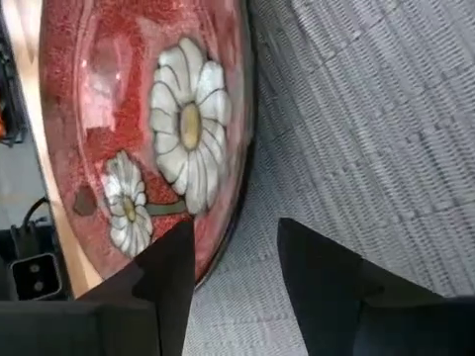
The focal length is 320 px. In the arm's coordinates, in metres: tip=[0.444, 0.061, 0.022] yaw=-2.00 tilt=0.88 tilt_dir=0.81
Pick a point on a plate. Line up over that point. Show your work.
Plate: at (145, 64)
Going straight down, the gripper lands at: (274, 225)
Gap right in the image: about -0.079 m
Gap up in the image: about 0.072 m
Image right, in the arm's axes = (cos(yaw), sin(yaw)) = (cos(-2.00), sin(-2.00)) = (-0.416, -0.909)
Image up, in the arm's axes = (-sin(yaw), cos(yaw)) = (0.909, -0.416)
Move = gap right * image right + gap up * image up = -0.079 * (-0.416, -0.909) + 0.072 * (0.909, -0.416) = (0.098, 0.042) m
New position = tip + move = (0.444, 0.061) + (0.098, 0.042) = (0.542, 0.103) m
Distance to move = sqrt(0.098^2 + 0.042^2) = 0.107 m
Lined up before the move (within 0.02 m)? 0.107 >= 0.02, so no
